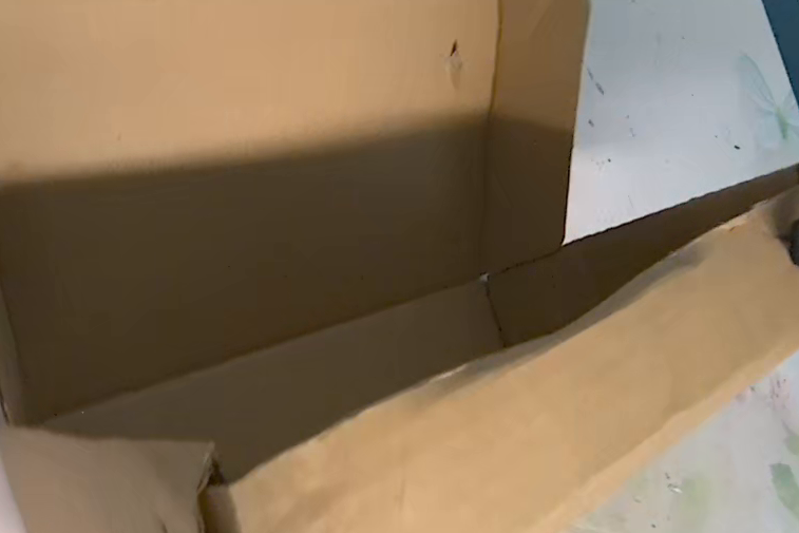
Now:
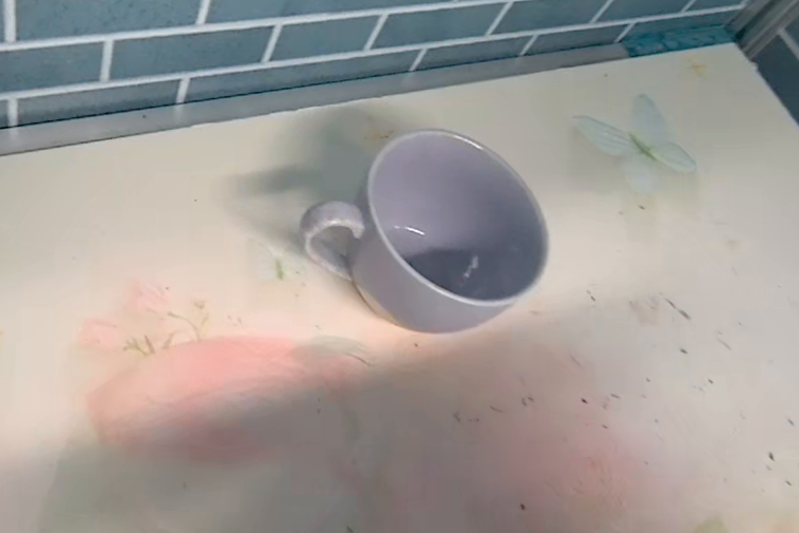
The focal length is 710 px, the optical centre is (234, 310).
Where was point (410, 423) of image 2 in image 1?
hidden
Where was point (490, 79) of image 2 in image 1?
out of view
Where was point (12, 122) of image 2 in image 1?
out of view
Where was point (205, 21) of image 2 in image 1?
out of view
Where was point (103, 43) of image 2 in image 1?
out of view
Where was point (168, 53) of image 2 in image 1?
out of view
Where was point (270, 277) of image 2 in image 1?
out of view
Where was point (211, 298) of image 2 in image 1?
out of view
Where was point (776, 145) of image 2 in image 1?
out of view
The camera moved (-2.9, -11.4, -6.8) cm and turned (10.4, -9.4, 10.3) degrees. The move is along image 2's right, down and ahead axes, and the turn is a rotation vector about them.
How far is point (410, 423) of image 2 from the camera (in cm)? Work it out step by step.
In image 1: hidden, so can't triangulate
Estimated depth ≈ 45.2 cm
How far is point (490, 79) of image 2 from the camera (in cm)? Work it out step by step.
In image 1: out of view, so can't triangulate
Estimated depth ≈ 61.2 cm
